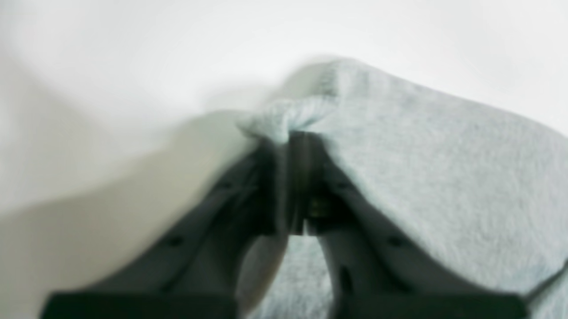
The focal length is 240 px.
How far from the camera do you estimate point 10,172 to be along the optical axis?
100 mm

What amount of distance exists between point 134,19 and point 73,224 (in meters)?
0.097

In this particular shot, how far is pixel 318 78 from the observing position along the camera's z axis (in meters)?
0.124

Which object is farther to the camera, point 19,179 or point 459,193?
point 459,193

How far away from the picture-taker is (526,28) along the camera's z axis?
148 millimetres

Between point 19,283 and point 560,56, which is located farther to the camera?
point 560,56

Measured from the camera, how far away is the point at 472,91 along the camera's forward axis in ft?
0.465

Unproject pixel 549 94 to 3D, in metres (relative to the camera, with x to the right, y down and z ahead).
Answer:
(0.167, -0.044, 0.152)

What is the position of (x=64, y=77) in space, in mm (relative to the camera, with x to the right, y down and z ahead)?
(-99, -37, 104)

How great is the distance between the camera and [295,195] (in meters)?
0.098

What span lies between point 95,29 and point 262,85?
78 millimetres

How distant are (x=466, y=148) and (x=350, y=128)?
0.261 ft

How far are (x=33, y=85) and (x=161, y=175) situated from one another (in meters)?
0.065

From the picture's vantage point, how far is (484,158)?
15.1cm

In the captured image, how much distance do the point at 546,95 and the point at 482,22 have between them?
0.214 feet

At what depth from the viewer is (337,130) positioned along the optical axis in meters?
0.125

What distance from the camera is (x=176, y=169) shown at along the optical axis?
11.1 cm

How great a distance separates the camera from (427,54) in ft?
0.442

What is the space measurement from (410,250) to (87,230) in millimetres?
128

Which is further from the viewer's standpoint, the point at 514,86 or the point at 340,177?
the point at 514,86

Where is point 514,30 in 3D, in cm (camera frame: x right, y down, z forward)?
(13.9, -8.1, 14.6)
